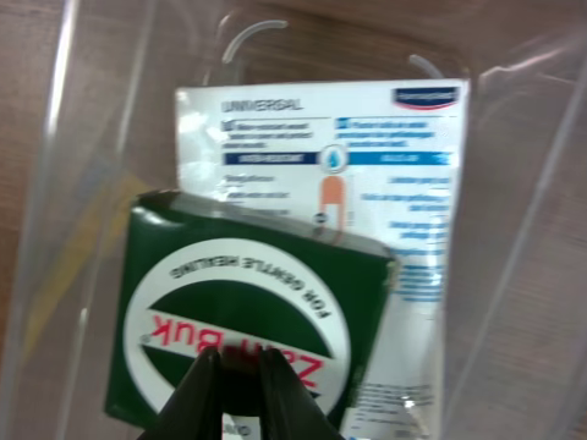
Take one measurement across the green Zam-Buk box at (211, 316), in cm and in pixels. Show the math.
Physical span ≈ 6.4 cm
Endpoints: (120, 305), (373, 338)
Apparent span = √((373 - 120)² + (338 - 305)²) = 255 px
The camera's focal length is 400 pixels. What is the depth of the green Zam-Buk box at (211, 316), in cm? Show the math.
Distance = focal length · physical span / apparent span = 400 · 6.4 / 255 = 10.0 cm
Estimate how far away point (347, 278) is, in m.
0.094
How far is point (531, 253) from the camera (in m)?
0.180
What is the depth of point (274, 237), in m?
0.094
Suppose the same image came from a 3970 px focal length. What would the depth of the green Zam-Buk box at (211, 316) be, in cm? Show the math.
Distance = focal length · physical span / apparent span = 3970 · 6.4 / 255 = 99.6 cm
